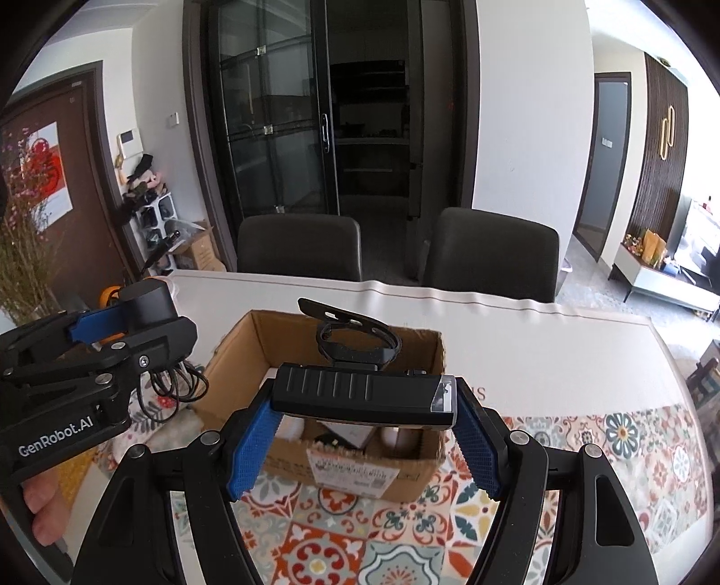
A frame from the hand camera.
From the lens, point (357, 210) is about 295.4 cm away.
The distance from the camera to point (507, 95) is 82.6 cm.
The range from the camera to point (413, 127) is 124.6 cm.
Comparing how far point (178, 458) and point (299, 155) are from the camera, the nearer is point (178, 458).
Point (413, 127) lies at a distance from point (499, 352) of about 132.7 cm.
